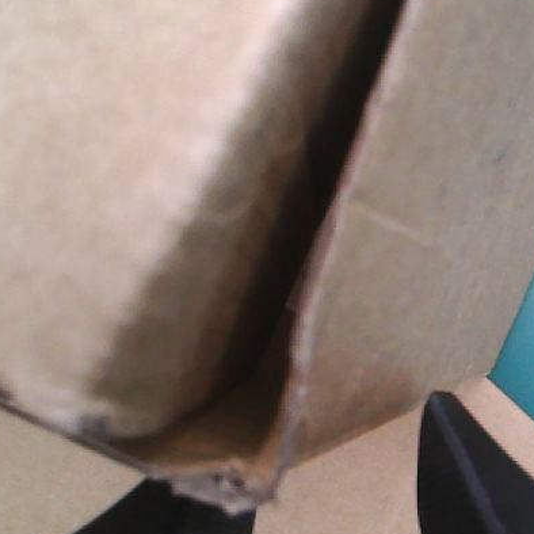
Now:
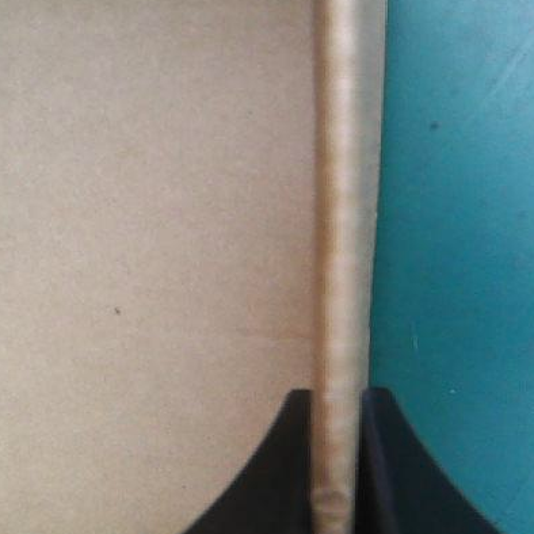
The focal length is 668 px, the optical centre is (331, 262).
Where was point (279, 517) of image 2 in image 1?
on the gripper
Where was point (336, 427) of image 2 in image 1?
moved
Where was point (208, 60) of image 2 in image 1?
out of view
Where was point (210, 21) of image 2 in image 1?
out of view
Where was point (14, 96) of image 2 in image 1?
out of view
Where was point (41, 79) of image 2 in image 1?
out of view
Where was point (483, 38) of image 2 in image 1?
out of view
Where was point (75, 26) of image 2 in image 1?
out of view
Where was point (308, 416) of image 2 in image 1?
on the gripper
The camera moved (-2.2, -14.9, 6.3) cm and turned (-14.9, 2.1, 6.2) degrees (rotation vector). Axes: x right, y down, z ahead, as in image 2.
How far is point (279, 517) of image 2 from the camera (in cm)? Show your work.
In image 1: it moves with the camera, so can't triangulate
Depth by eye ≈ 7.9 cm
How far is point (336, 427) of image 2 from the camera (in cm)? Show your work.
In image 1: it moved, so can't triangulate
Depth by eye ≈ 10.1 cm
